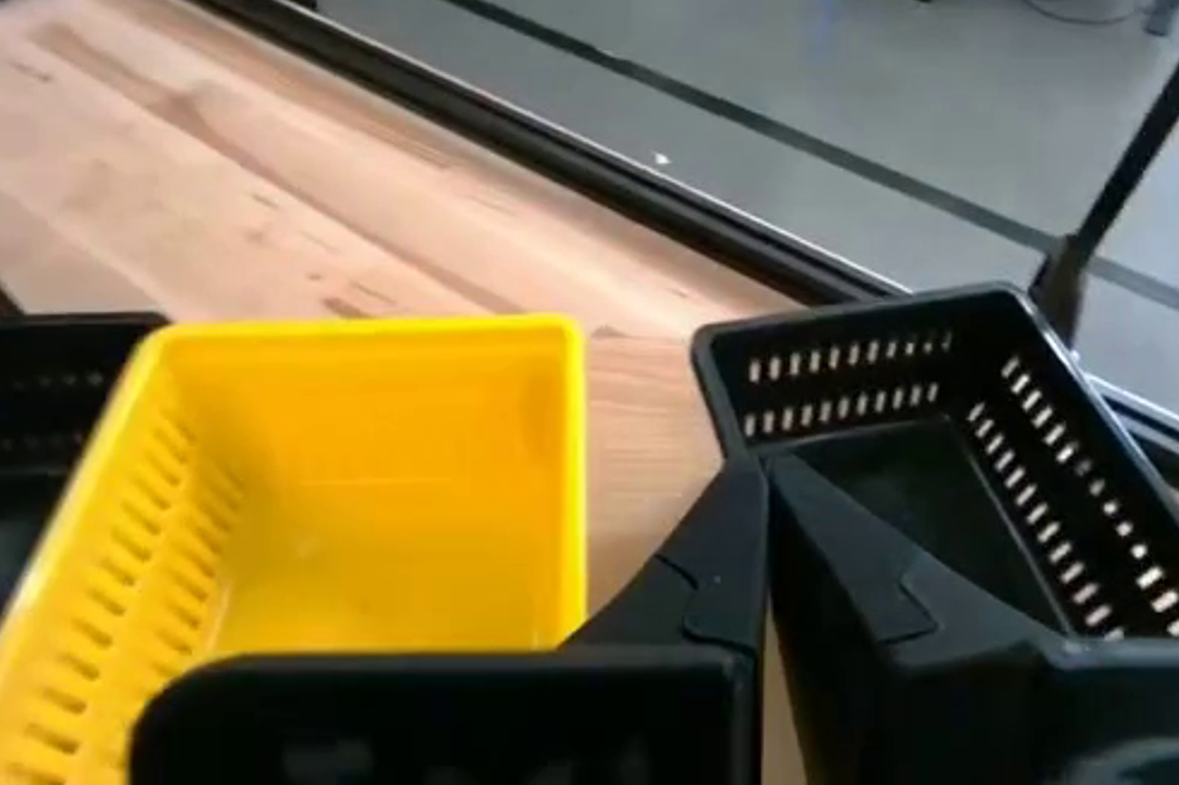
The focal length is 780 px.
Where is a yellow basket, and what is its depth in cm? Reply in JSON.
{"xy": [327, 495], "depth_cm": 23.9}
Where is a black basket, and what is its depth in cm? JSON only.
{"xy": [925, 397], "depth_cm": 29.3}
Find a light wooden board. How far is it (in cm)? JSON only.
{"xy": [162, 171], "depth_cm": 43.6}
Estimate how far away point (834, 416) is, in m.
0.287
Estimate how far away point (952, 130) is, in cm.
225.0
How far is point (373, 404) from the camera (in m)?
0.224
